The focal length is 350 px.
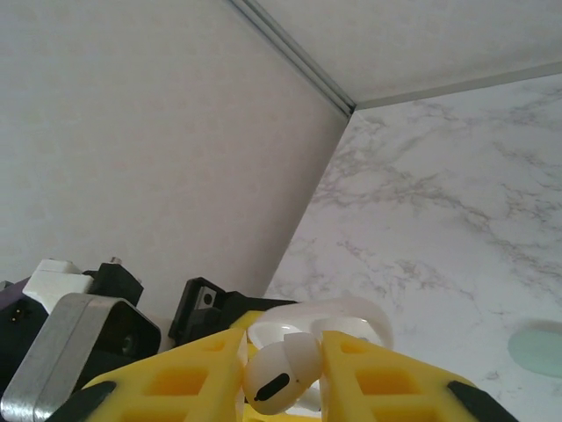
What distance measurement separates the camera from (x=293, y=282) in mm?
707

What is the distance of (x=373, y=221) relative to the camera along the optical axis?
625 mm

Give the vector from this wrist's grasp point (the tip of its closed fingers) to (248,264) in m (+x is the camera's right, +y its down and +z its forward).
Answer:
(-0.075, 0.082, 0.714)

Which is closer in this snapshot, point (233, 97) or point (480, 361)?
point (480, 361)

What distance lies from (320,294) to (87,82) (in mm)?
545

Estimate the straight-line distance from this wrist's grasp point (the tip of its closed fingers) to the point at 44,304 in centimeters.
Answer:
10.2

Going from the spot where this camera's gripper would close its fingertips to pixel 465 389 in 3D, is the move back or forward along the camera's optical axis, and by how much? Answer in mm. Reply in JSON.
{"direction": "back", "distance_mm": 32}

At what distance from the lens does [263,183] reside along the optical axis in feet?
2.64

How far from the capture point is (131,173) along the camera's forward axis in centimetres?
63.5

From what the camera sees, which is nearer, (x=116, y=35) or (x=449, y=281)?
(x=449, y=281)

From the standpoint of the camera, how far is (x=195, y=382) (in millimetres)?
71

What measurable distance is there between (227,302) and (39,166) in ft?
1.78

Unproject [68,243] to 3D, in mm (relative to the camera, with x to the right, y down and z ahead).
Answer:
(-364, 50, 590)

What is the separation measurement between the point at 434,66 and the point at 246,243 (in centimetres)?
52.5

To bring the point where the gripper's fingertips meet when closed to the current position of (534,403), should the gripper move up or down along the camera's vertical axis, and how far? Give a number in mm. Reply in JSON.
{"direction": "down", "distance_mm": 156}

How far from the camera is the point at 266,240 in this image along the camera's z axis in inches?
32.57

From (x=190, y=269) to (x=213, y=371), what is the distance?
2.252 ft

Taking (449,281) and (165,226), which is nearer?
(449,281)

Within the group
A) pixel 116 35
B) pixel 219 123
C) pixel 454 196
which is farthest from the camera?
pixel 219 123

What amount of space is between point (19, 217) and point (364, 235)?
57.3cm

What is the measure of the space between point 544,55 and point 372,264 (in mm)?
410

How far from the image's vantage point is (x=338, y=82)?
835 mm

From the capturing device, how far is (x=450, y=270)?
0.48 m

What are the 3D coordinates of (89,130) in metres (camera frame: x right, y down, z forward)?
(-0.327, -0.142, 0.586)

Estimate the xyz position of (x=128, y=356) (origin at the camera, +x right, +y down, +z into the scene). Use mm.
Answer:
(-58, 54, 130)

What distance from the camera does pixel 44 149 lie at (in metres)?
0.55

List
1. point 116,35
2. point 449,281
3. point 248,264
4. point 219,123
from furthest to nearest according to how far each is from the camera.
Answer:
point 248,264 > point 219,123 > point 116,35 > point 449,281
